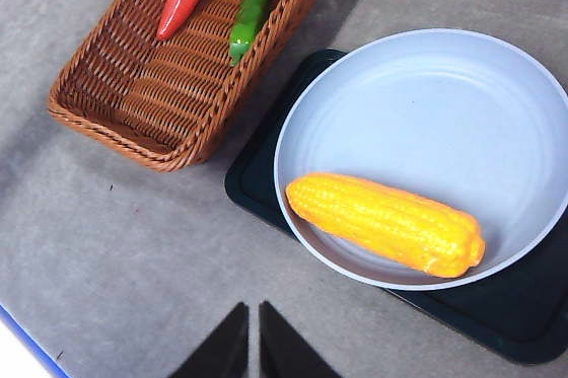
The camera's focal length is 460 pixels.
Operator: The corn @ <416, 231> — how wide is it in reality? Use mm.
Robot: 43
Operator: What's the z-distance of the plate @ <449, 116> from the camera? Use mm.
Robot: 344
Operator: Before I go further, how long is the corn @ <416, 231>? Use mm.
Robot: 134
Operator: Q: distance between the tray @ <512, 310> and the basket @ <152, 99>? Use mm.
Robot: 361
